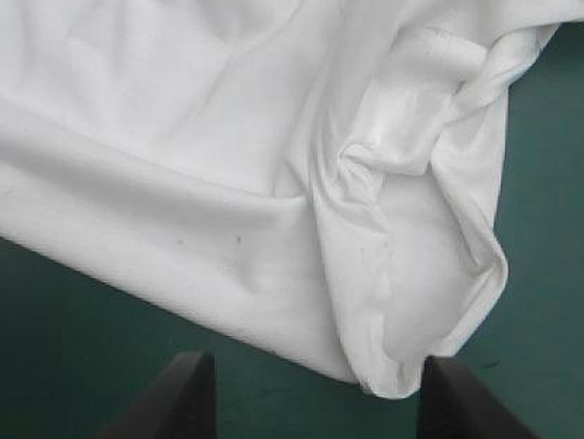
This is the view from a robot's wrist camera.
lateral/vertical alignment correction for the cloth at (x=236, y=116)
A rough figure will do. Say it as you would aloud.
Three centimetres to the left / one centimetre up
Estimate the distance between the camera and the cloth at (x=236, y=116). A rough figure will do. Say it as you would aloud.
Thirty centimetres
